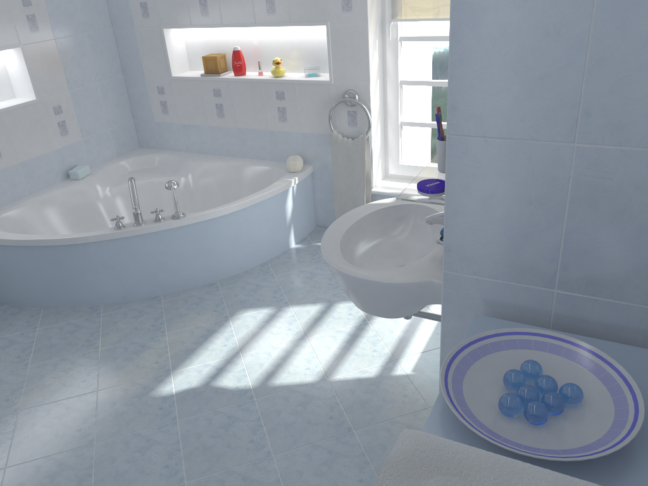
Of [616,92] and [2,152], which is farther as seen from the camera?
[2,152]

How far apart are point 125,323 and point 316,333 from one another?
1.05 metres

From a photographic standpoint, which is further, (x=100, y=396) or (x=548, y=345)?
(x=100, y=396)

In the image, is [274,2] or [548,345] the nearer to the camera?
[548,345]

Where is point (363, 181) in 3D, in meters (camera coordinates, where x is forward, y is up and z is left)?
(3.54, 0.39, -0.25)

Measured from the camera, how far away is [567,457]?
0.88m

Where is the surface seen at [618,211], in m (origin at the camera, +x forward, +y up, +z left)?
(1.10, 0.06, -0.58)

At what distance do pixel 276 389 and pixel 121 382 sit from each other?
74 cm

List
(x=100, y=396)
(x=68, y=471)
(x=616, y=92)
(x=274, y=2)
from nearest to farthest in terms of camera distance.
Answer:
(x=616, y=92), (x=68, y=471), (x=100, y=396), (x=274, y=2)

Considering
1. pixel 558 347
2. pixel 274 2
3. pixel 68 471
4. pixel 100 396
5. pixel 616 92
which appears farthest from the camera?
pixel 274 2

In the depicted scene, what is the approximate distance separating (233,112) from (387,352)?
6.81 ft

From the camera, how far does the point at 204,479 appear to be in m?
2.08

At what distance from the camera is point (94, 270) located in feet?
10.2

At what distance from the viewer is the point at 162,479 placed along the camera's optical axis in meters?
2.09

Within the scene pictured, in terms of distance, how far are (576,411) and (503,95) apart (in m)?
0.61

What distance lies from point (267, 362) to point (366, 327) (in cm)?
54

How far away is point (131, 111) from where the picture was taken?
4293 mm

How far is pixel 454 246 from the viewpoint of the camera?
130 centimetres

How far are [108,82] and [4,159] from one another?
98 cm

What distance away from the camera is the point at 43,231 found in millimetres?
3591

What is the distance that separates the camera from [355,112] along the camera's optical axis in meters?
3.45

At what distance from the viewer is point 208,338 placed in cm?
286

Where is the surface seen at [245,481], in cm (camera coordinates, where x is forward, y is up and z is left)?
(206, -87, 29)
